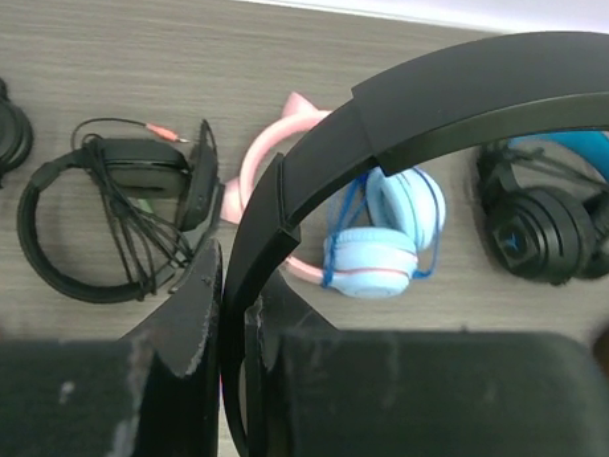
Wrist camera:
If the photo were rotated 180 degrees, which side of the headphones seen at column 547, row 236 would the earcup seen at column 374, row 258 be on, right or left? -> right
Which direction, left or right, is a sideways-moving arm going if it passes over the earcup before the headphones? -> right
